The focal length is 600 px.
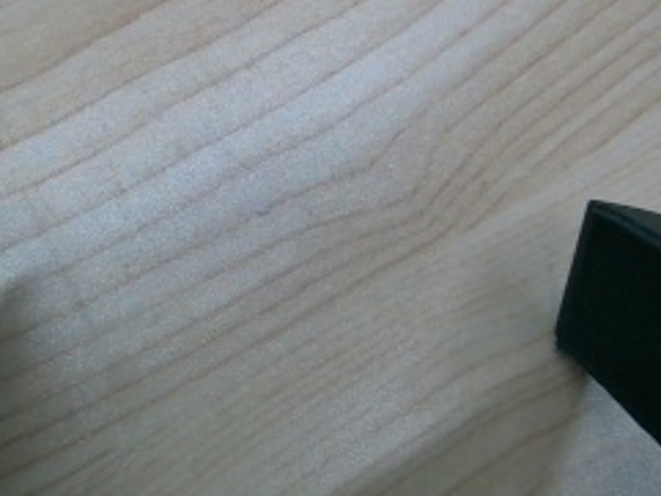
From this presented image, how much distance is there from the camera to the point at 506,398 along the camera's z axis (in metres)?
0.104

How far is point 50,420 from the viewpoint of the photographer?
8.9 cm

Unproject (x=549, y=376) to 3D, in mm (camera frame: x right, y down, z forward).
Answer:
(36, 22, 106)

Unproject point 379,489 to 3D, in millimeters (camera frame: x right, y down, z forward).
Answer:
(7, 38, 95)

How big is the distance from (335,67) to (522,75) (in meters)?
0.038

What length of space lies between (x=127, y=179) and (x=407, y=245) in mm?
52

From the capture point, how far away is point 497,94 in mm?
126

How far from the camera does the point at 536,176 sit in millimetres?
120

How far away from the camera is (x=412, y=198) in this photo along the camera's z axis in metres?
0.114

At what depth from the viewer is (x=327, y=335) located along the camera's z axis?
102mm

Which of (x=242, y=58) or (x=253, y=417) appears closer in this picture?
(x=253, y=417)

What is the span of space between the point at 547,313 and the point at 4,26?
4.70 inches

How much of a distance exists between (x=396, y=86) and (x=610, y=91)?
0.044 meters

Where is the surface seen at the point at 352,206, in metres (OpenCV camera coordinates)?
(0.004, -0.008, 0.112)

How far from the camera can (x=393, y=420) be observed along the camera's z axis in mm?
99

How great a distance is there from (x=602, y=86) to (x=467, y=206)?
0.137 ft

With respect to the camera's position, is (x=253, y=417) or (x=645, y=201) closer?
(x=253, y=417)

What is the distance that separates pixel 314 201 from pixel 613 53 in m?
0.073

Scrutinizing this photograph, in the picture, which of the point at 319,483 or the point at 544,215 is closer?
the point at 319,483

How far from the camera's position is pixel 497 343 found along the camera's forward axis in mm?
107

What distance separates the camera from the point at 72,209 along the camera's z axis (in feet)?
0.336
